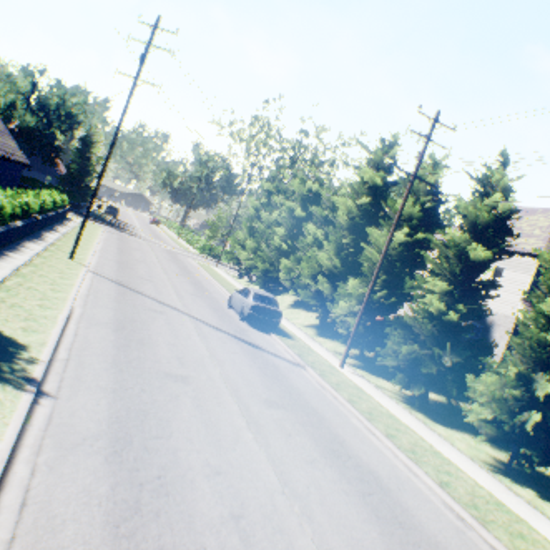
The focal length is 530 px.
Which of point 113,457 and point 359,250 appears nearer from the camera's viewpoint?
point 113,457

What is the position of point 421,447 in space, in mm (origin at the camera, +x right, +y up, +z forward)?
(4182, -4922, 14990)

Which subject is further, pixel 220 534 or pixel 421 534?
pixel 421 534

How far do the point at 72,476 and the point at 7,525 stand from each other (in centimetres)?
144

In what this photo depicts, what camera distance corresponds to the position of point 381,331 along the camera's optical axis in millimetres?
25910

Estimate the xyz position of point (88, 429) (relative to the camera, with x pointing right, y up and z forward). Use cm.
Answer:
(-308, -258, 898)

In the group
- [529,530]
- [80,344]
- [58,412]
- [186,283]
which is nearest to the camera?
[58,412]

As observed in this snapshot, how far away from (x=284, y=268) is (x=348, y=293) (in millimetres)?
9493

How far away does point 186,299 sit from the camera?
88.3ft

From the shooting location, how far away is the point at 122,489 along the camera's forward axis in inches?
296

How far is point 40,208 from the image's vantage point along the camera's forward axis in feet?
115

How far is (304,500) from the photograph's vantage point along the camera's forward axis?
9.20m

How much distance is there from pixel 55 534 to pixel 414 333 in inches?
722

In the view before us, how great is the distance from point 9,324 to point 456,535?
418 inches

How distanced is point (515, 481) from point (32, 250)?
21.1 m

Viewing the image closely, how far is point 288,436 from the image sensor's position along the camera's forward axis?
12.2 metres

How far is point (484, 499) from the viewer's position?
492 inches

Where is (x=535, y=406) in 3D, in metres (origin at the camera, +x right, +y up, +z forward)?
(7.76, -3.90, 15.51)

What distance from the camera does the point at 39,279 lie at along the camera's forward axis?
18.4 meters

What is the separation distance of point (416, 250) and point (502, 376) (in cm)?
943

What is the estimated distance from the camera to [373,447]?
13.7 meters

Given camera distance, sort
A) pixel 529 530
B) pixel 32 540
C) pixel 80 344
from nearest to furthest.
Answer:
1. pixel 32 540
2. pixel 529 530
3. pixel 80 344

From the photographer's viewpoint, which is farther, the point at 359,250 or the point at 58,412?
the point at 359,250
